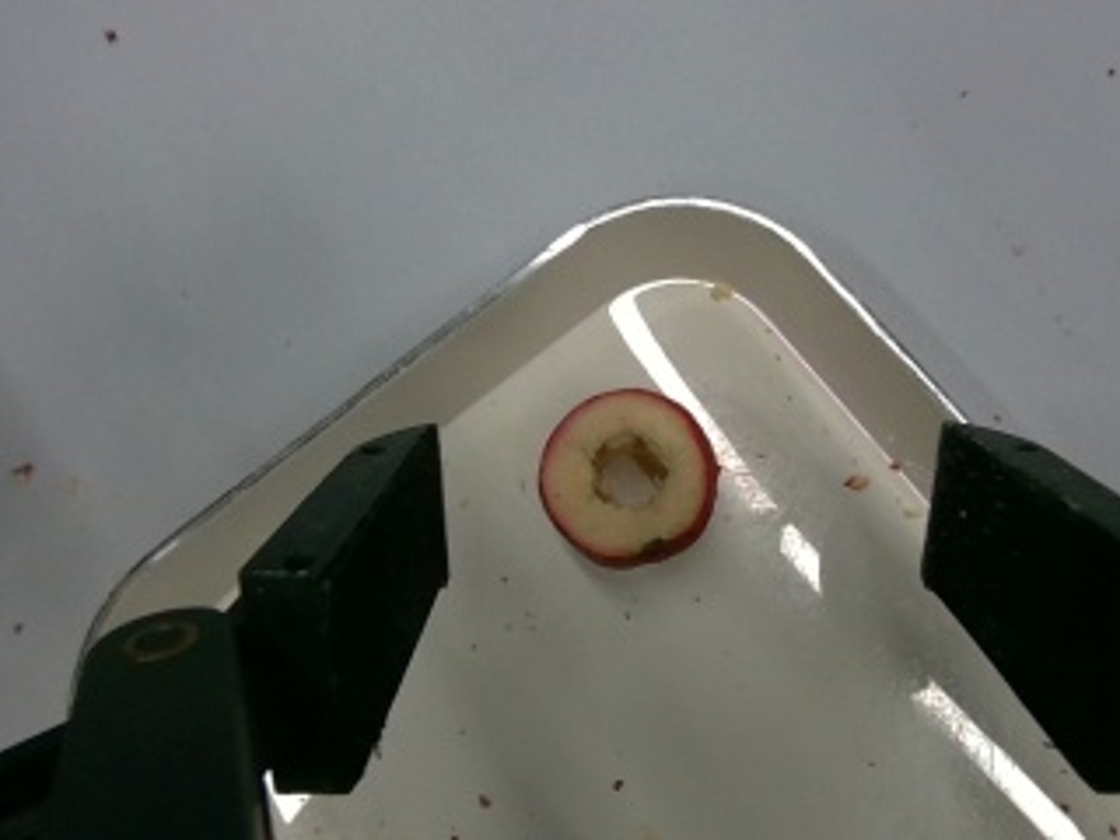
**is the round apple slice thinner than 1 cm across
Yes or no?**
no

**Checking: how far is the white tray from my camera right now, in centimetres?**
approx. 13.1 cm

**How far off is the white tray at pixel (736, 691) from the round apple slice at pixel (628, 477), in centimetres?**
approx. 4.2 cm

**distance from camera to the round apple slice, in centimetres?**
approx. 12.7 cm

